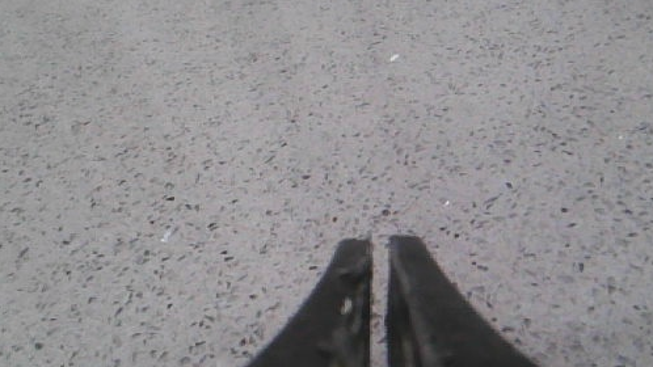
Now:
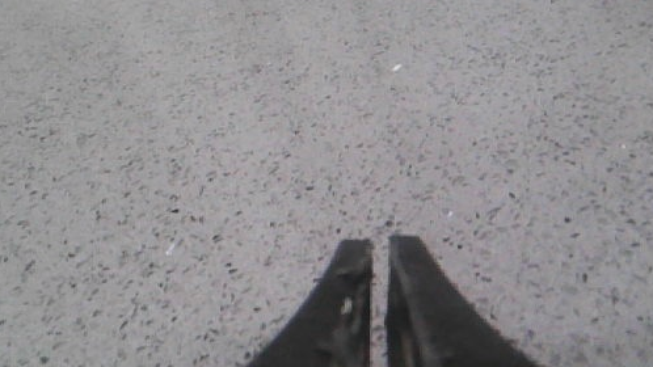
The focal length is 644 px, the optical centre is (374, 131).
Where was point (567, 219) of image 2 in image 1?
[563, 209]
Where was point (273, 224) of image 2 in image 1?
[269, 213]
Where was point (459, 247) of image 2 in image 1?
[456, 236]
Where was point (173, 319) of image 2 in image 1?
[169, 305]
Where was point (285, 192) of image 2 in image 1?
[281, 180]
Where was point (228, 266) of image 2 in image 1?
[224, 254]
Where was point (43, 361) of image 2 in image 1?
[38, 346]
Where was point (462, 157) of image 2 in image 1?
[459, 147]
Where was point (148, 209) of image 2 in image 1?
[144, 196]
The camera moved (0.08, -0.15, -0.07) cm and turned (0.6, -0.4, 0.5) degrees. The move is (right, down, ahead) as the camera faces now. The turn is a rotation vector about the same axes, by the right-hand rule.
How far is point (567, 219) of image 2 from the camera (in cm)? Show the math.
Match in image 1: (563, 209)
Lens distortion: small
Without the rotation = (563, 209) rotated by (-0.6, 0.4, -0.5) degrees = (569, 214)
Parallax in y = 214 − 219 = -5 px, too small to triangulate
Estimated depth ≈ 19.0 cm
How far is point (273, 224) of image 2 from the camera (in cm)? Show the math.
Match in image 1: (269, 213)
Lens distortion: small
Without the rotation = (269, 213) rotated by (-0.6, 0.4, -0.5) degrees = (274, 221)
Parallax in y = 221 − 224 = -3 px, too small to triangulate
Estimated depth ≈ 21.0 cm
